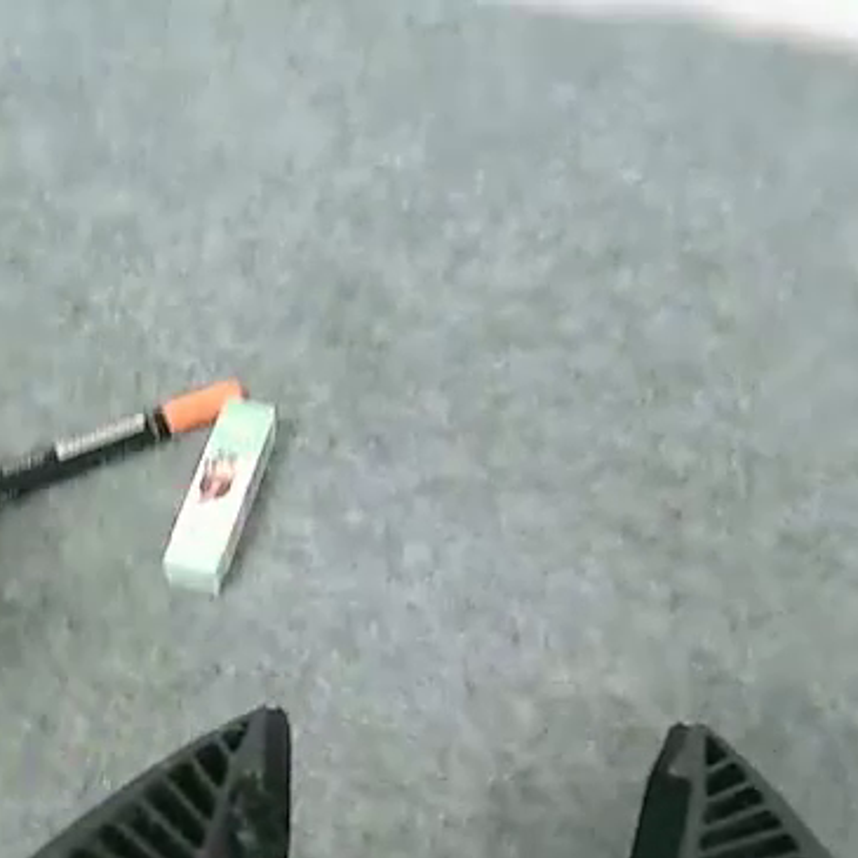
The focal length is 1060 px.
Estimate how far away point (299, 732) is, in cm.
28.7
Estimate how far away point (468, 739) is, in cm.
29.0
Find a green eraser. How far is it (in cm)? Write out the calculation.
Position in the image: (231, 468)
Edges: (194, 484), (249, 505)
Apparent size = √((249 - 194)² + (505 - 484)²) = 59 px
Actual size ≈ 1.8 cm
Distance from the camera = focal length · actual size / apparent size = 1060 · 1.8 / 59 = 32.3 cm
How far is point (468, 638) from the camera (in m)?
0.30
